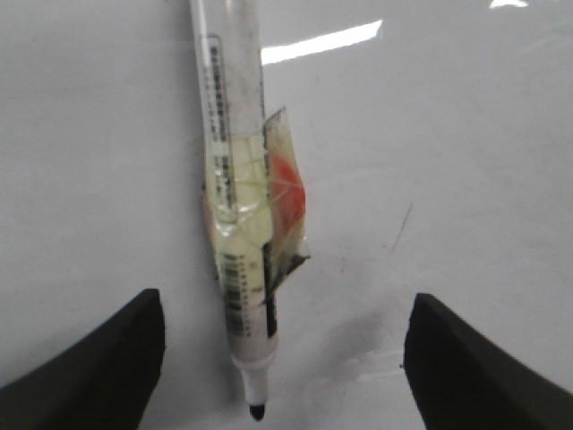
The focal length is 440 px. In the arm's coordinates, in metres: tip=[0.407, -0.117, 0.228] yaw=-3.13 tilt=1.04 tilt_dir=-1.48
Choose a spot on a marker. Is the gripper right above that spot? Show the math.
Marker: at (234, 224)
Spot straight below the gripper: (299, 384)
Gap right in the picture ≈ -0.011 m
Gap up in the picture ≈ 0.016 m
Picture right, in the arm's axes = (cos(yaw), sin(yaw)) = (cos(-3.13), sin(-3.13)) = (-1.000, -0.012)
Picture up, in the arm's axes = (-sin(yaw), cos(yaw)) = (0.012, -1.000)
Move = gap right × picture right + gap up × picture up = -0.011 × (-1.000, -0.012) + 0.016 × (0.012, -1.000) = (0.011, -0.016) m
Goal = tip + move = (0.407, -0.117) + (0.011, -0.016) = (0.418, -0.133) m
Length of the move = √(0.011² + (-0.016)²) = 0.019 m
Lined up (within 0.02 m)? 0.019 < 0.02, so yes
